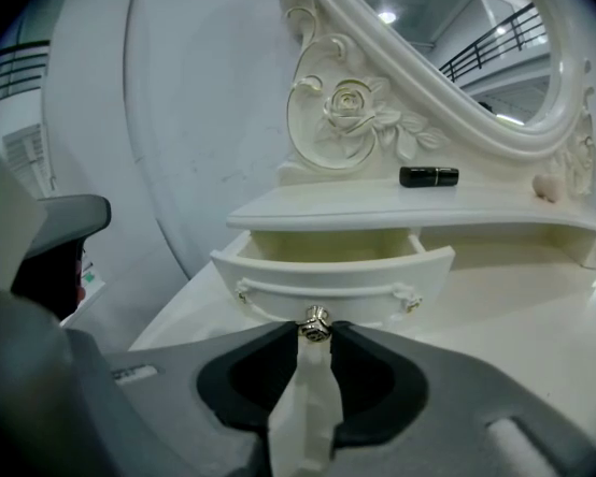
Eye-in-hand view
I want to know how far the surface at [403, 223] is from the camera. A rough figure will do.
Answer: 9 centimetres
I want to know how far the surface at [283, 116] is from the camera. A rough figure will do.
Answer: 23 centimetres
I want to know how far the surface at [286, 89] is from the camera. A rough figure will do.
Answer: 20 centimetres
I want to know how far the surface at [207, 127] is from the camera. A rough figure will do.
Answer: 27 centimetres
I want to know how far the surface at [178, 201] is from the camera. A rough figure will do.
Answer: 39 centimetres
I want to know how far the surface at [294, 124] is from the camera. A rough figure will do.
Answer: 19 centimetres
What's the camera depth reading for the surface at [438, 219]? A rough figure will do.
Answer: 9 centimetres
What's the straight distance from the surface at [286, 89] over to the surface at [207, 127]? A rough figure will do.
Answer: 18 centimetres
